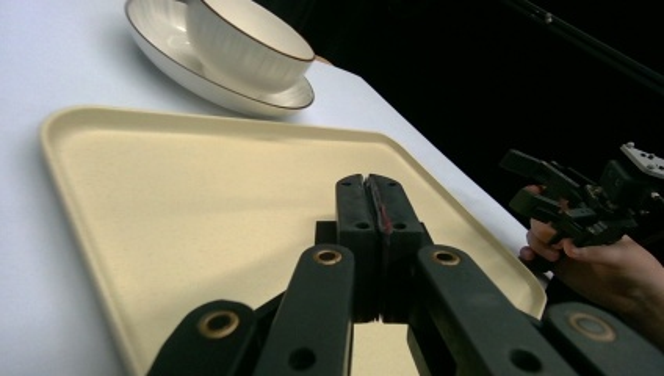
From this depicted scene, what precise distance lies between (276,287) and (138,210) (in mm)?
83

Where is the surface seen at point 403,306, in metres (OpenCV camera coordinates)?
(0.017, 0.028, 0.082)

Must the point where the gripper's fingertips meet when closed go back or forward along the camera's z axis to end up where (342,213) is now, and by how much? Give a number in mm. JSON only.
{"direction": "back", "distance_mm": 26}

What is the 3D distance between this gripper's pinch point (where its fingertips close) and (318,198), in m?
0.164

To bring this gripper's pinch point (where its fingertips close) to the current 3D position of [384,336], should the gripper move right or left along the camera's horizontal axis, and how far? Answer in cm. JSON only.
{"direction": "right", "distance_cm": 2.2}

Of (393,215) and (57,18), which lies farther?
(57,18)

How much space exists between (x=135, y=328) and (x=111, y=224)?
0.054m

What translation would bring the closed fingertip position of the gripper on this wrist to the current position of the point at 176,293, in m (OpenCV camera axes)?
(-0.081, 0.041, 0.040)

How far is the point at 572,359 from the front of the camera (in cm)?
5.1

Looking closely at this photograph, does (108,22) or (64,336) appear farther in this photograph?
(108,22)

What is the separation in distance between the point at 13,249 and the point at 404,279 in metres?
0.152

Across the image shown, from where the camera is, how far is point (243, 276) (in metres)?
0.181

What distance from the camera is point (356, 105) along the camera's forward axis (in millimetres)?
538

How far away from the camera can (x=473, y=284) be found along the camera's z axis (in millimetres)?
63

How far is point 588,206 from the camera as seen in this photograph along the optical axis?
34.2 cm

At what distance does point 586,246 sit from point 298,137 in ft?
0.958

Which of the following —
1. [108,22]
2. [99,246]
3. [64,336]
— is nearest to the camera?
[64,336]

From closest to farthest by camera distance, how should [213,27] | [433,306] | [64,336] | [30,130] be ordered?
[433,306], [64,336], [30,130], [213,27]

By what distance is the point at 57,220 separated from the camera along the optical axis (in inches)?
5.92

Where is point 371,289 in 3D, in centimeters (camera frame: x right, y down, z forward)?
(1.0, 2.4, 8.2)

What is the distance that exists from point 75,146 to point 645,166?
0.452 metres

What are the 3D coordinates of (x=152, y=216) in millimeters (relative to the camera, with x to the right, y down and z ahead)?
(-94, 15, 176)

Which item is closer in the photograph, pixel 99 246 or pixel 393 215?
pixel 393 215

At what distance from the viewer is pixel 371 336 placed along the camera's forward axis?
7.90 inches

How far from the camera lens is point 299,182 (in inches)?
10.91

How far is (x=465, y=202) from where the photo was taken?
47.7cm

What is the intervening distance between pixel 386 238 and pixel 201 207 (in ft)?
0.493
